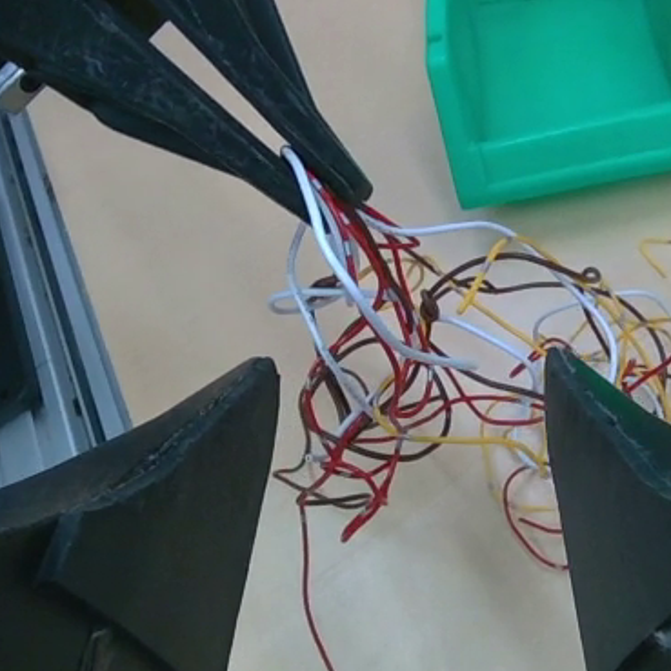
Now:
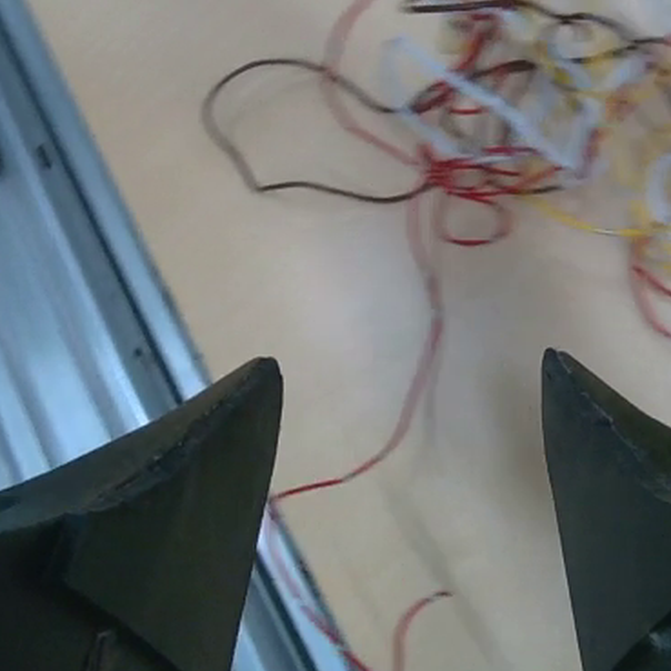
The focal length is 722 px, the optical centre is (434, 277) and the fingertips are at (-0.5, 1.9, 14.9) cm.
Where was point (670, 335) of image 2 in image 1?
[538, 556]
